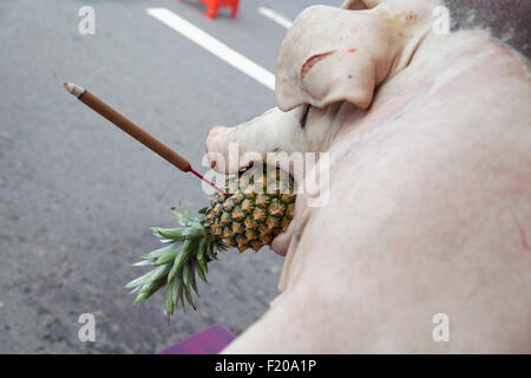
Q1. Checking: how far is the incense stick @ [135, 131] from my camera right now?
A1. 110.9 centimetres or so.

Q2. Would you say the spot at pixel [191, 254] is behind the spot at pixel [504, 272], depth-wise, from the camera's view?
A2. Yes.

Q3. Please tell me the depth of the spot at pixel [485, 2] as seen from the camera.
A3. Approximately 104.4 centimetres.

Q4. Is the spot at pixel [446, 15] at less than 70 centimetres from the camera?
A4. No.

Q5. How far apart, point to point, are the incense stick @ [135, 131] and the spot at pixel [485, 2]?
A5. Roughly 45.8 centimetres in a straight line.

